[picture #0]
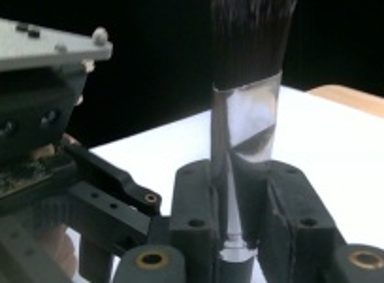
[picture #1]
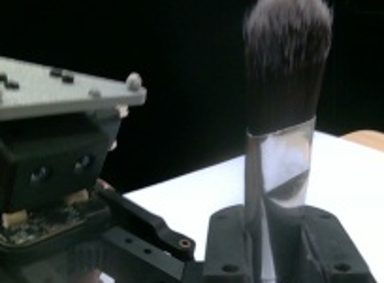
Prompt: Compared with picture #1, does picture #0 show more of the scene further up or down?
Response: Down

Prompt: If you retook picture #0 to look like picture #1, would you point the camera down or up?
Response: Up

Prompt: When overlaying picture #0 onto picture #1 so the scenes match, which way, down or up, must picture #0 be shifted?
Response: Down

